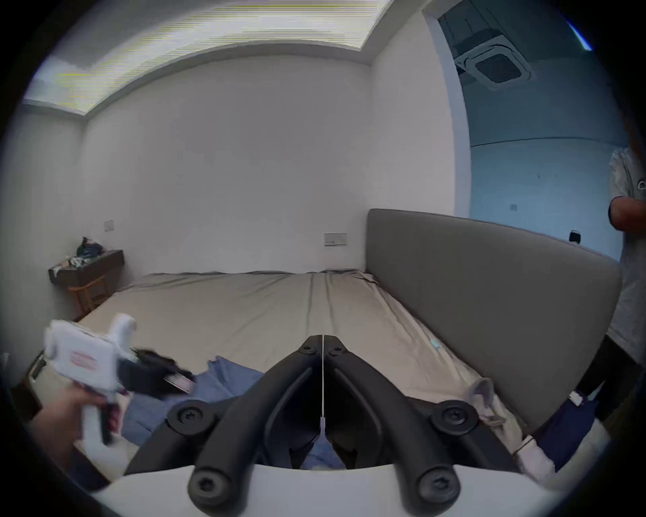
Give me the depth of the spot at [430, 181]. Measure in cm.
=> 77.1 centimetres
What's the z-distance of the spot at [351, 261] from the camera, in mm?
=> 1550 millimetres
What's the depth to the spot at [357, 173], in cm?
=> 135.7 centimetres
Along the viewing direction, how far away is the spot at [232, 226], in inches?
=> 51.6 inches
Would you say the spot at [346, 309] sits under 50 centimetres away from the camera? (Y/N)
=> N
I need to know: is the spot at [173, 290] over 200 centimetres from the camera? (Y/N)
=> N
